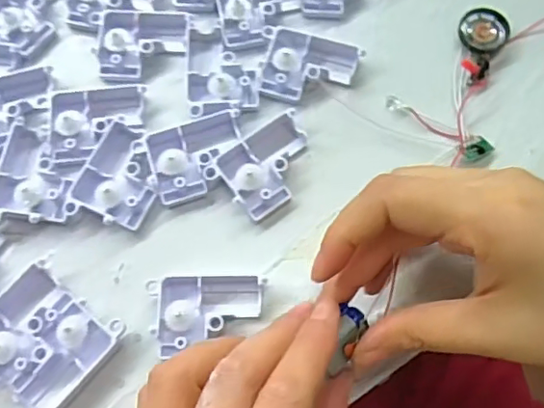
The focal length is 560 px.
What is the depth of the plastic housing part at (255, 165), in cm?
27.1
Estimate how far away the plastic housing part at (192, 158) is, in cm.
27.1
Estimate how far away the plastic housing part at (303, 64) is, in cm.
28.7
